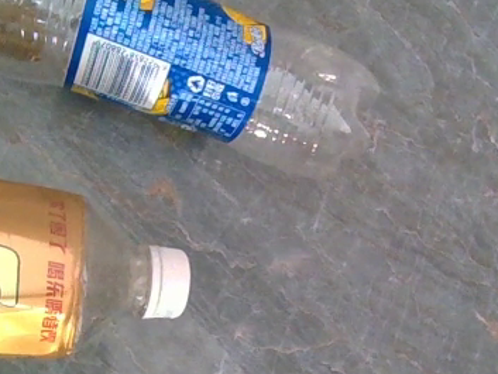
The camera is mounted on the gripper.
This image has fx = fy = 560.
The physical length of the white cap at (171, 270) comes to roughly 2.8 centimeters.
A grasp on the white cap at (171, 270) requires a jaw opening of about 1.6 centimeters.
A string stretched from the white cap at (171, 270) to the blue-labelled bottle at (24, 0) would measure 11.5 centimeters.
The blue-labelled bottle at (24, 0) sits 20.6 centimeters from the camera.
